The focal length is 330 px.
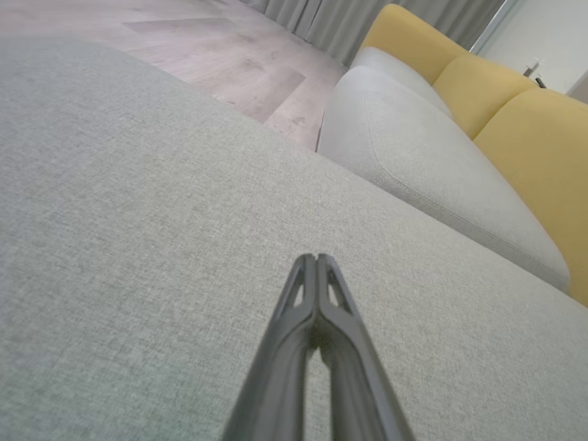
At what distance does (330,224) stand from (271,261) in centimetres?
7.7

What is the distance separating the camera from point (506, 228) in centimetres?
63.2

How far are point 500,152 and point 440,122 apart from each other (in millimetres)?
344

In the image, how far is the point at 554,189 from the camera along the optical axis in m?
0.90

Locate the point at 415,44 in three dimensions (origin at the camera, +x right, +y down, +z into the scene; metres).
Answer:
(0.893, -1.295, 2.411)

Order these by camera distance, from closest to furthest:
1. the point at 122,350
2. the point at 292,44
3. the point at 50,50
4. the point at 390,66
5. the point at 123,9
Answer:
1. the point at 122,350
2. the point at 50,50
3. the point at 123,9
4. the point at 390,66
5. the point at 292,44

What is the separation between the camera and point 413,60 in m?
2.45

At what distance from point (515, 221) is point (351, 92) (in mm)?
654

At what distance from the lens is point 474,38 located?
2983mm

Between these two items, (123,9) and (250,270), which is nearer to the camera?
(250,270)

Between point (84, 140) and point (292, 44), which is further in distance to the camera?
point (292, 44)

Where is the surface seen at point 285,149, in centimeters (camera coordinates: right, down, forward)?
(-0.8, -7.5, 35.1)

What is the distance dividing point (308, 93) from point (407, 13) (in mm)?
1194

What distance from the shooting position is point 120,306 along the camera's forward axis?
14.2 cm

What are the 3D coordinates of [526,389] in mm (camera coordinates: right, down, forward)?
(165, 120, 214)

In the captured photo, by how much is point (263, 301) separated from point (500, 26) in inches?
134.70

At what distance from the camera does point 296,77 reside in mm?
2033

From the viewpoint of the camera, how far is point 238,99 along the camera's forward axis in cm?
137.6

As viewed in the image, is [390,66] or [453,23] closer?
[390,66]

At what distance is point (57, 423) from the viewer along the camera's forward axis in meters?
0.11

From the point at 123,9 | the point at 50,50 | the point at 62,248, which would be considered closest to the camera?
the point at 62,248

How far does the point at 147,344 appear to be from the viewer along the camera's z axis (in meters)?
0.14

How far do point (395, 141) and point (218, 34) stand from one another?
1.67m
